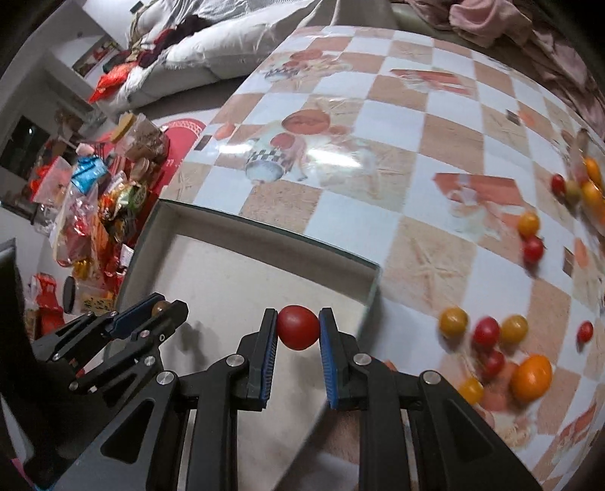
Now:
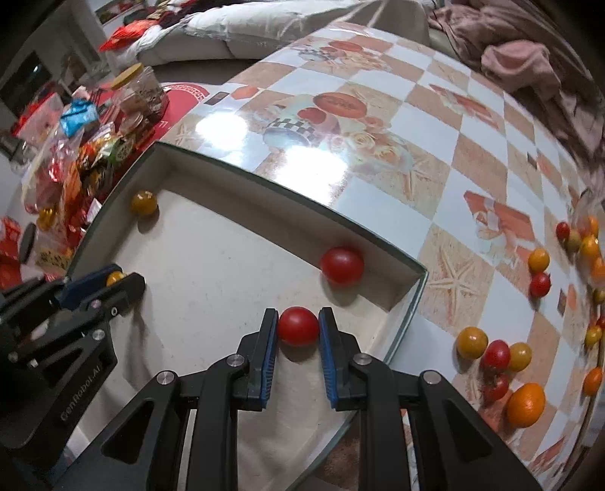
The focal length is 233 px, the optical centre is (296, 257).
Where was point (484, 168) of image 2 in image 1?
[455, 143]
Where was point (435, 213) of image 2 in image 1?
[403, 205]
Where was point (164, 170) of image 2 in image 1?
[173, 219]
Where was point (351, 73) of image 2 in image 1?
[313, 84]
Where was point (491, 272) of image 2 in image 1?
[472, 249]
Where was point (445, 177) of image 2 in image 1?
[412, 166]
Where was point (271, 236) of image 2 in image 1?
[263, 258]
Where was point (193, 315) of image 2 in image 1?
[215, 329]
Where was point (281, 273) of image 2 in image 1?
[274, 286]
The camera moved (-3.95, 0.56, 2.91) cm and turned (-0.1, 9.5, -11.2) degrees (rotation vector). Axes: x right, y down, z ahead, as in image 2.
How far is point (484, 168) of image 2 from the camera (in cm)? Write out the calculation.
Same point in image 1: (455, 143)
Lens distortion: too large to triangulate
Estimated depth ≈ 15.4 cm
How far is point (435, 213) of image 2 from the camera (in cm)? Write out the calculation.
Same point in image 1: (403, 205)
Lens distortion: too large to triangulate
Estimated depth ≈ 14.5 cm
